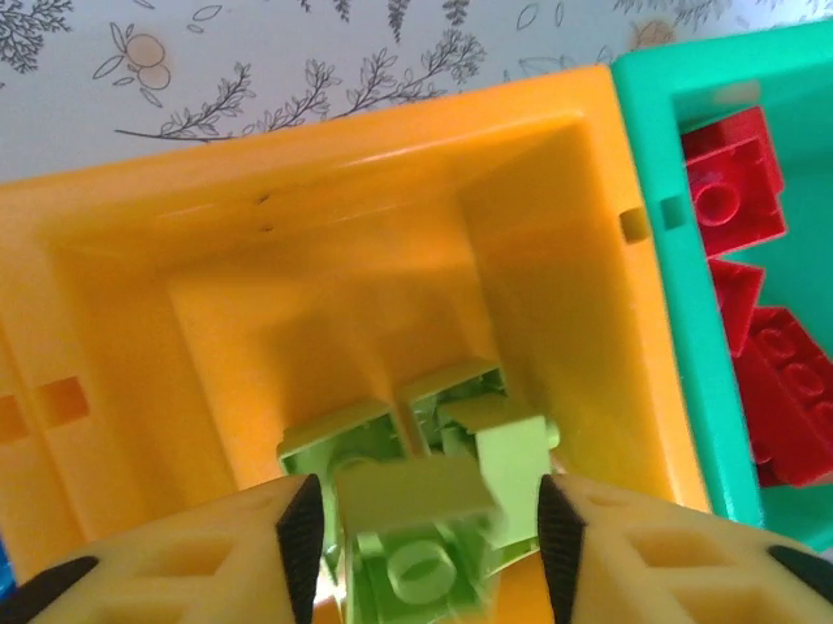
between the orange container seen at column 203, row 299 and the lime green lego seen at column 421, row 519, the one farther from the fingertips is the orange container.
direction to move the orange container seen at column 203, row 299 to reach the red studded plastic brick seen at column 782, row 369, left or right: right
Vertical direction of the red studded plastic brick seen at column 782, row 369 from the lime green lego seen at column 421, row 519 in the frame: up
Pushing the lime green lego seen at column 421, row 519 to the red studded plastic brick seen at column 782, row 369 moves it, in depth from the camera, farther
